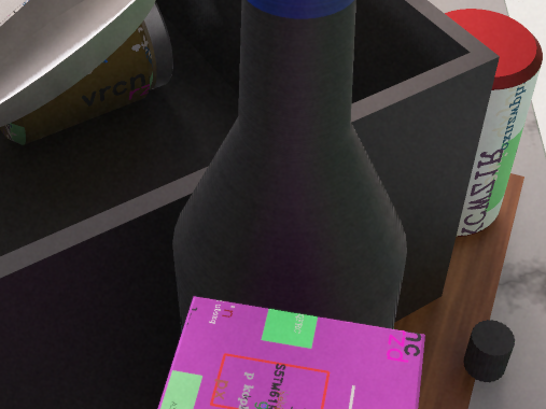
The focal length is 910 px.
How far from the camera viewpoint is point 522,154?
59.3cm

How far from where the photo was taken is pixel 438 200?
440mm

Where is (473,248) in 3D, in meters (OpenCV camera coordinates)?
(0.118, 0.026, 0.538)

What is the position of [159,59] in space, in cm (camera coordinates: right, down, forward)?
(-7.1, -9.1, 57.5)

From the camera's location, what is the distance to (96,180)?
56.8cm

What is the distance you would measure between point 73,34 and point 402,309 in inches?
8.88

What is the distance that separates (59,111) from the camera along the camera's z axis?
55.3cm

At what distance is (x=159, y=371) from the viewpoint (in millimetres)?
399

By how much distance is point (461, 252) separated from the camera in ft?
1.76

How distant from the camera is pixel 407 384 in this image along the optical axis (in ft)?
0.73

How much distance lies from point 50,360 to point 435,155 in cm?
18.9

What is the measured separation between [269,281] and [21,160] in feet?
1.17

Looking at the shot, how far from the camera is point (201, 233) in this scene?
10.81 inches
